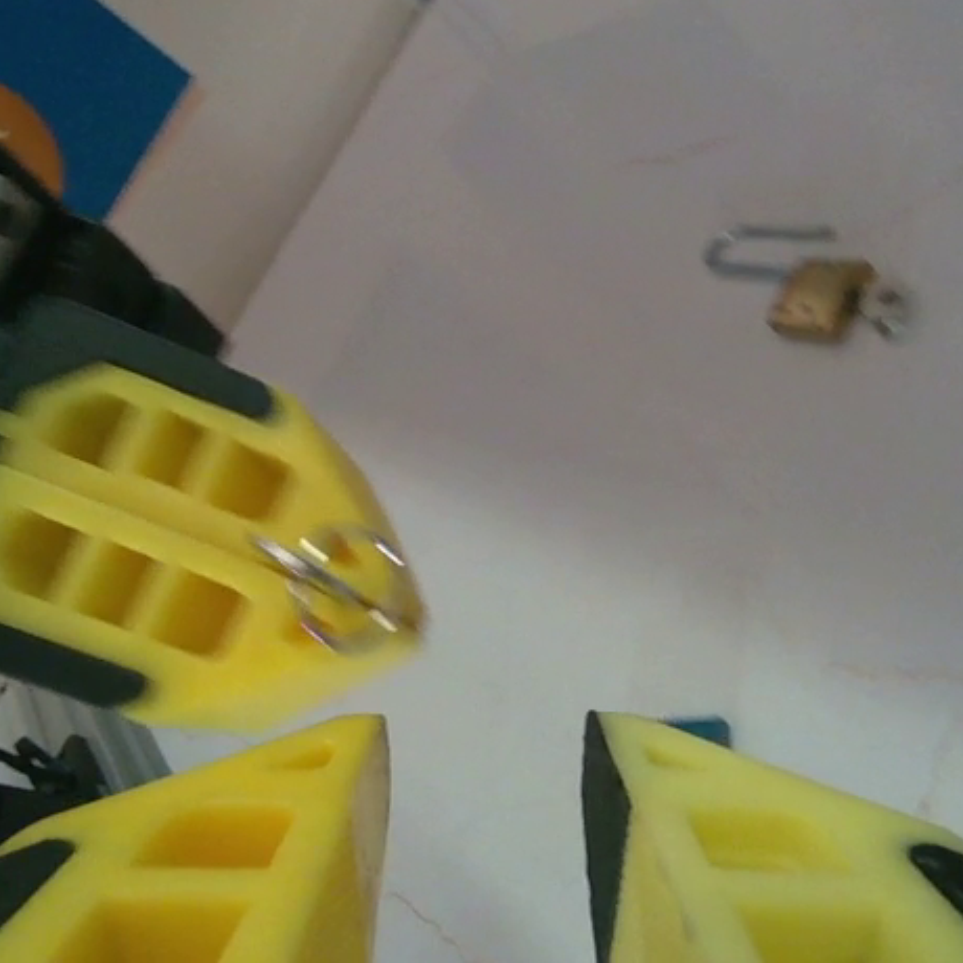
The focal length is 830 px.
(1) What's the left-right separation from the fingertips to the small brass padlock @ (823, 292)?
Solution: right by 11.8 centimetres
(2) Approach-axis distance from fingertips to the small brass padlock @ (823, 292), please.
Solution: 21.6 centimetres
